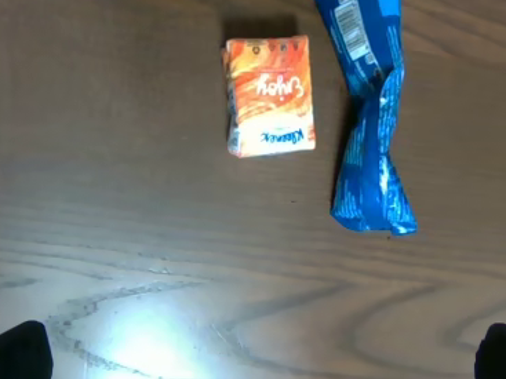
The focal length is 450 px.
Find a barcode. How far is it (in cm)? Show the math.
Position in the image: (348, 17)
Edge pixels: (344, 5), (359, 56)
Span in pixels = sqrt((359 - 344)^2 + (56 - 5)^2) = 53 px
Physical span ≈ 3.5 cm
Distance = focal length * physical span / span in pixels = 450 * 3.5 / 53 = 29.7 cm
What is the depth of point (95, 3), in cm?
27.6
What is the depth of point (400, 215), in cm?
30.1
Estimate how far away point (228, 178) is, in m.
0.310
